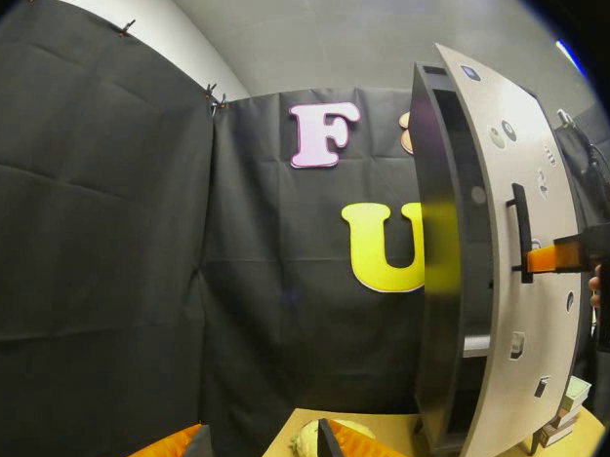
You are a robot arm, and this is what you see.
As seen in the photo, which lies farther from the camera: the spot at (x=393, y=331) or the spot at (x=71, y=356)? spot at (x=393, y=331)
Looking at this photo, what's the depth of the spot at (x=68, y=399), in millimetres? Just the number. 482
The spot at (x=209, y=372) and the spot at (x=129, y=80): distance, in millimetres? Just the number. 1233
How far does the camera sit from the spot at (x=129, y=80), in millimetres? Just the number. 839
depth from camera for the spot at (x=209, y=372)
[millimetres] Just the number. 963
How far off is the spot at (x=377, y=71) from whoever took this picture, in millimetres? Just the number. 2496
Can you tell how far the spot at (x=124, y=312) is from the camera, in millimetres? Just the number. 731
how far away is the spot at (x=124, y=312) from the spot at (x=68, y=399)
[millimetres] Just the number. 331
